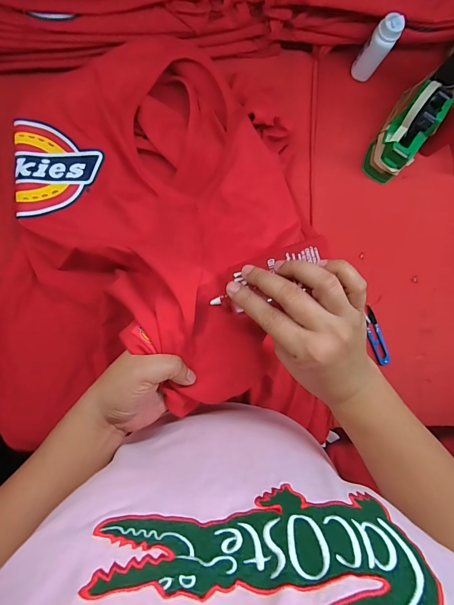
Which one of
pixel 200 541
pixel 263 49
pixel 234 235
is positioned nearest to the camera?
pixel 200 541

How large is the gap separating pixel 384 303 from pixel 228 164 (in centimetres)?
35.8

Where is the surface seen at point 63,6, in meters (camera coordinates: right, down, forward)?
(-0.232, -0.422, 0.477)

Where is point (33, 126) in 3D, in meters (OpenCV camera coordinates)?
(-0.274, -0.250, 0.474)

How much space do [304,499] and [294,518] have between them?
18mm

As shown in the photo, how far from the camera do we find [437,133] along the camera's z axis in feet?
1.898

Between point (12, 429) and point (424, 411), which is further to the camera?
point (424, 411)

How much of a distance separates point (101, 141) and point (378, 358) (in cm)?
56.1

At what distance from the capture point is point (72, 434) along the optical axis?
316 mm

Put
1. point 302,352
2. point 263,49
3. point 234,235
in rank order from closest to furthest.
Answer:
point 302,352
point 234,235
point 263,49

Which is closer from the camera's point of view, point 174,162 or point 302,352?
point 302,352

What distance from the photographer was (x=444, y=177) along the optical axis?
616 mm

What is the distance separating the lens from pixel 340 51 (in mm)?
587

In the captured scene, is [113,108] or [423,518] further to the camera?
[113,108]

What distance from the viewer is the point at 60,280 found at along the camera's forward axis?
49.9cm

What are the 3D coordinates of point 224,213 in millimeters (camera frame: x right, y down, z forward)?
(-3, -129, 486)

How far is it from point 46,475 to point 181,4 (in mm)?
632

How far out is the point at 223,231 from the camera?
1.470 feet

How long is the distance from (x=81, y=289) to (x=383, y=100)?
62.4 cm

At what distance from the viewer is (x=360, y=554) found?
0.667 ft

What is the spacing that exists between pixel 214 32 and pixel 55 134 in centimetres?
29.5

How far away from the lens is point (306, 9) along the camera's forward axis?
504mm

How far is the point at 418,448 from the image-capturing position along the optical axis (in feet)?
1.011
